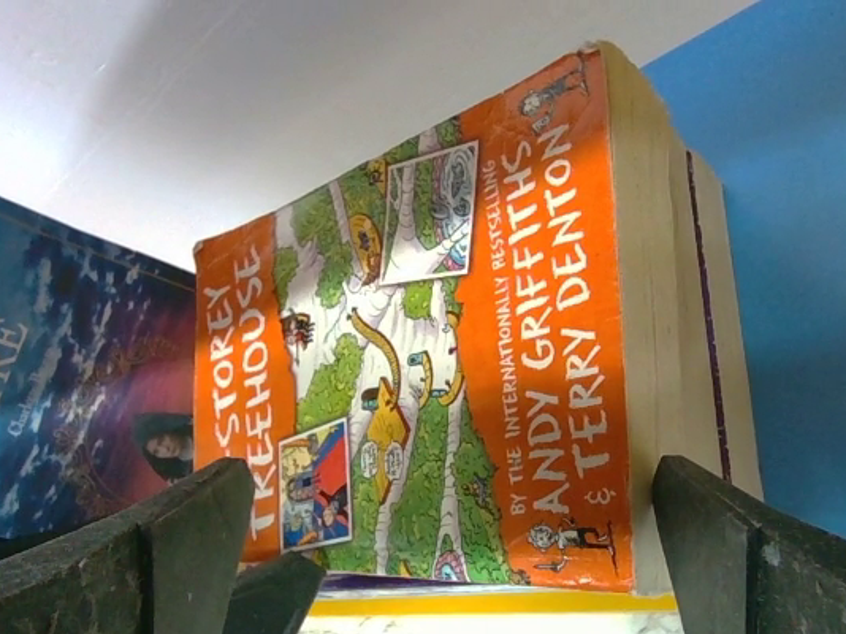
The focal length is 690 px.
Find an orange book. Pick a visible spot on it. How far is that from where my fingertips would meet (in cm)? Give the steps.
Where the fingertips would meet: pixel (447, 470), depth ≈ 14.9 cm
Orange book: pixel (447, 376), depth ≈ 18.3 cm
Forward = object depth − fingertip depth = 18.3 − 14.9 = 3.4 cm
Right of the fingertips ≈ -0.2 cm
Down from the fingertips ≈ -2.1 cm
Distance = √(forward² + right² + down²) = √(3.4² + (-0.2)² + (-2.1)²) = 4.0 cm
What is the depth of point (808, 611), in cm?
8.0
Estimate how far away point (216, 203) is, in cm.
54.4
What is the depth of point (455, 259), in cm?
18.7
